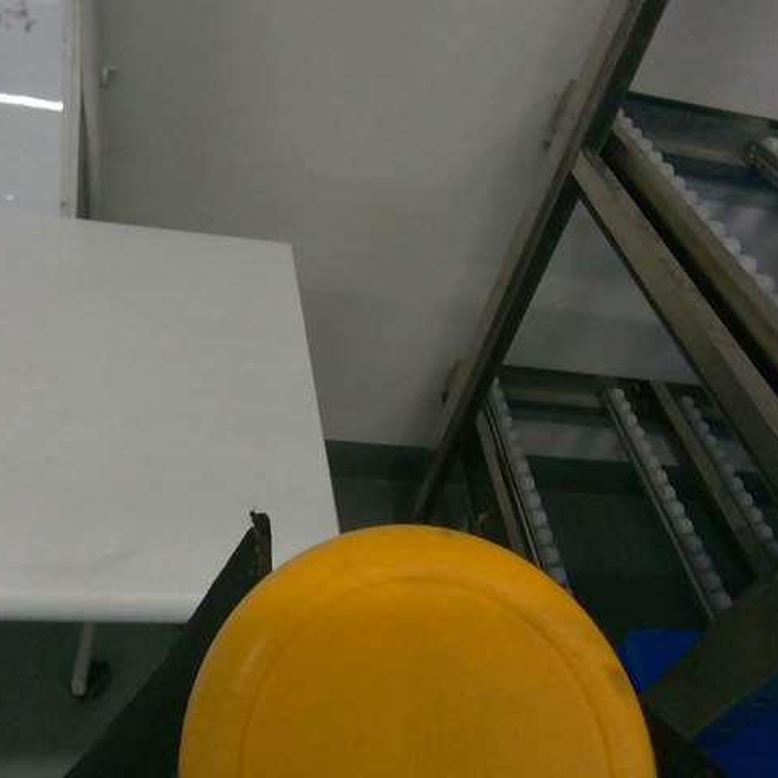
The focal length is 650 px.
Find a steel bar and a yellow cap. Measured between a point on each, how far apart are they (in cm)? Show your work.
Steel bar: pixel (748, 401), depth ≈ 59.6 cm
Yellow cap: pixel (415, 652), depth ≈ 6.3 cm
Difference across the image ≈ 39.5 cm
Depth difference = 59.6 − 6.3 = 53.3 cm
Distance = √(difference across the image² + depth difference²) = √(39.5² + 53.3²) = 66.3 cm
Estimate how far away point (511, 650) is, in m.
0.062
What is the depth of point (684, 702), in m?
0.618
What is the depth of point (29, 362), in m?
0.530
